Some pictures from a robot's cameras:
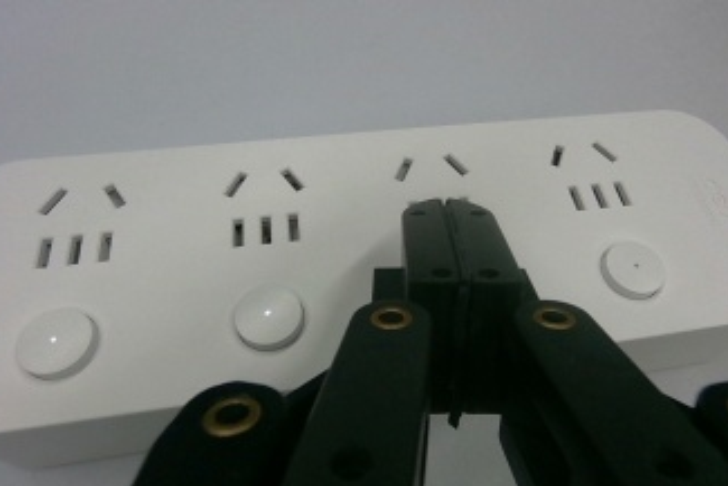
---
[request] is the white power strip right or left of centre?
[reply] left
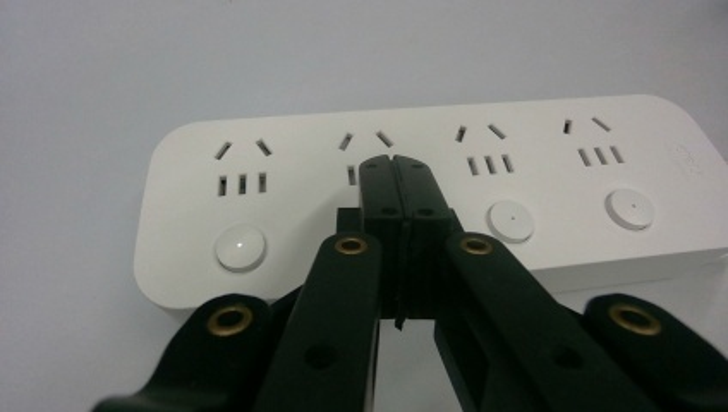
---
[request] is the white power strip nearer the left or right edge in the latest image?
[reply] right
